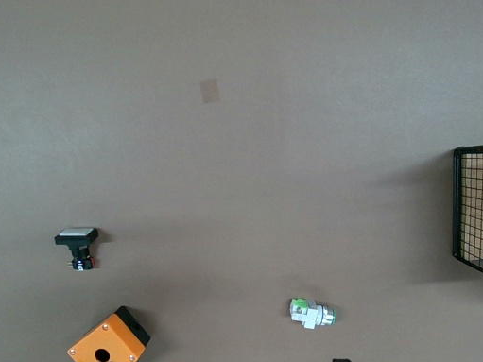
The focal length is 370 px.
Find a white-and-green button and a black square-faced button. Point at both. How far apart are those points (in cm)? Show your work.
White-and-green button: at (313, 313), depth ≈ 52.7 cm
Black square-faced button: at (77, 246), depth ≈ 52.1 cm
Offset in the image plane ≈ 35.2 cm
Depth offset = 52.7 − 52.1 = 0.6 cm
Distance = √(offset in the image plane² + depth offset²) = √(35.2² + 0.6²) = 35.2 cm
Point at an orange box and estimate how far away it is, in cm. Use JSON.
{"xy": [109, 341], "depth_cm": 51.4}
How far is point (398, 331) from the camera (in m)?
0.563
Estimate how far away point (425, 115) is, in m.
0.498
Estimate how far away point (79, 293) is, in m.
0.569
